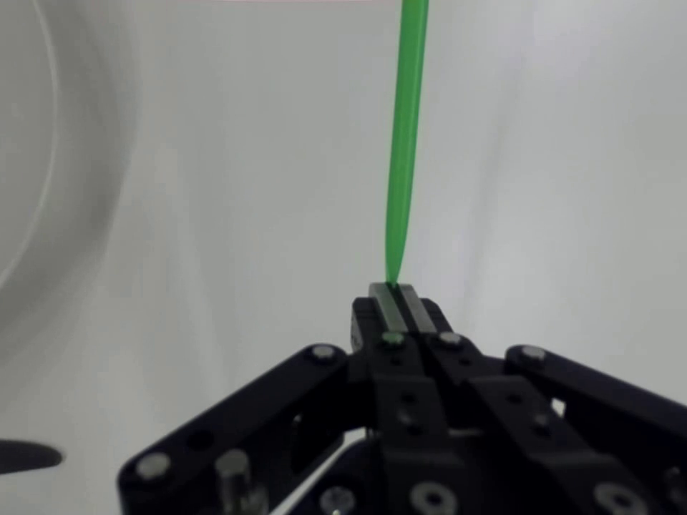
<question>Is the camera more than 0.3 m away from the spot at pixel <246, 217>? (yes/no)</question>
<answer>No.</answer>
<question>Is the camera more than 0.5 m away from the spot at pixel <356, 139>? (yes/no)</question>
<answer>No.</answer>
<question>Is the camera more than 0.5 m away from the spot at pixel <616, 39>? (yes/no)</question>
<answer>No.</answer>
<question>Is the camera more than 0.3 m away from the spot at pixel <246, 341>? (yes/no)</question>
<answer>No.</answer>
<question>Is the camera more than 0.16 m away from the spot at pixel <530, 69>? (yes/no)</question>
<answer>Yes.</answer>
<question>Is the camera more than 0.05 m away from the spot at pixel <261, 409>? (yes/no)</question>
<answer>Yes.</answer>
